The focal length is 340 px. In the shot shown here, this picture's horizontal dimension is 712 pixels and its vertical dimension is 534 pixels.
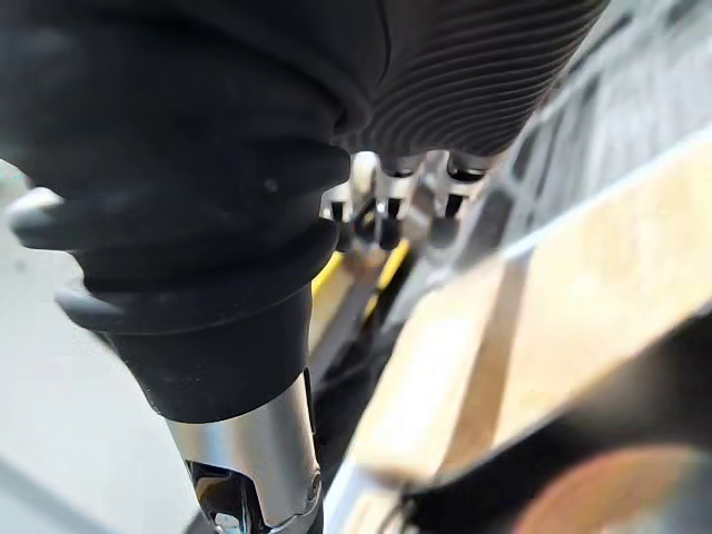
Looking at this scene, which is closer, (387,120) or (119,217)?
(119,217)

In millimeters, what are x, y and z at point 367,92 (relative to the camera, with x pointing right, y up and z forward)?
(3, 32, 58)

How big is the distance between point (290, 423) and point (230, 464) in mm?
16

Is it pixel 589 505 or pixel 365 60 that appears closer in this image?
pixel 365 60

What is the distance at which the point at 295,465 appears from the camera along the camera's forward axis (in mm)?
86

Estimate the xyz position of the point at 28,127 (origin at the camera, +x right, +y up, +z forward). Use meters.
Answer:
(-0.039, 0.019, 0.040)

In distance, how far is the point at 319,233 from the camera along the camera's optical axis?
6.6cm

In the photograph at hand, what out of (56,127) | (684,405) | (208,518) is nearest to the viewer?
(56,127)

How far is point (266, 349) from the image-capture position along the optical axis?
0.220ft

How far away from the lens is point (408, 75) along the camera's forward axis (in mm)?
61

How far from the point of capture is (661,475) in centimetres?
11.0

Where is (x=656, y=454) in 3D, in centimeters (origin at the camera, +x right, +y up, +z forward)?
(10.8, -6.1, 11.5)

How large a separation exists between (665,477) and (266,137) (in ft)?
0.52

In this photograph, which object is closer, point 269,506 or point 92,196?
point 92,196

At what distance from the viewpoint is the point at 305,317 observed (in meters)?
0.07

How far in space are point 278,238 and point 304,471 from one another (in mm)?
67

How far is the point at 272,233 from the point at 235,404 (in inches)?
1.50

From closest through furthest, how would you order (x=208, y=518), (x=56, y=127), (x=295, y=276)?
(x=56, y=127), (x=295, y=276), (x=208, y=518)

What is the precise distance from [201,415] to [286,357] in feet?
0.07

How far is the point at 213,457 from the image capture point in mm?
76

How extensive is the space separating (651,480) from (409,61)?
15.1cm

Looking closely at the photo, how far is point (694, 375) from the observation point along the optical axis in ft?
0.39

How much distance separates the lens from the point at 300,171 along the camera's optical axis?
5.4cm
